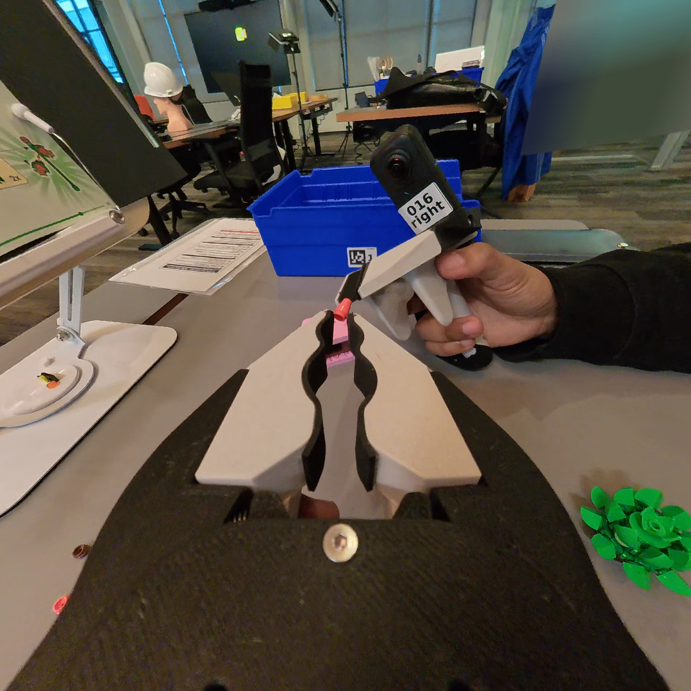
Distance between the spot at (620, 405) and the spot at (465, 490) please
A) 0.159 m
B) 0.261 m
B
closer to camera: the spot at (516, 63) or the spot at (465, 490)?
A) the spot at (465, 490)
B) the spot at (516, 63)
A
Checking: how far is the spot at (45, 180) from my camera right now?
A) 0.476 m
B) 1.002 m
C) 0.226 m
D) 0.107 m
C
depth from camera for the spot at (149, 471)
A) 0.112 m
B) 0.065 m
B
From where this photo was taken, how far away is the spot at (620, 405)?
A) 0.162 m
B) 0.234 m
B
